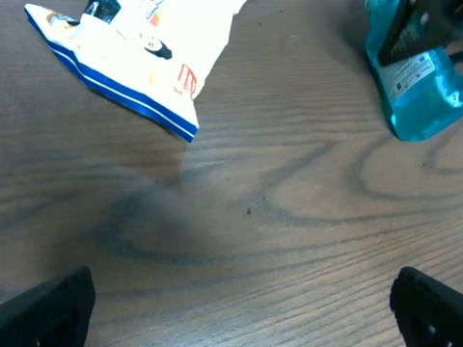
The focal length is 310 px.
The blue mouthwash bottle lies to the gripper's right.
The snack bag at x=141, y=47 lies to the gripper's left.
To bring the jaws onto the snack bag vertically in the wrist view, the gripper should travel 2.2 inches up.
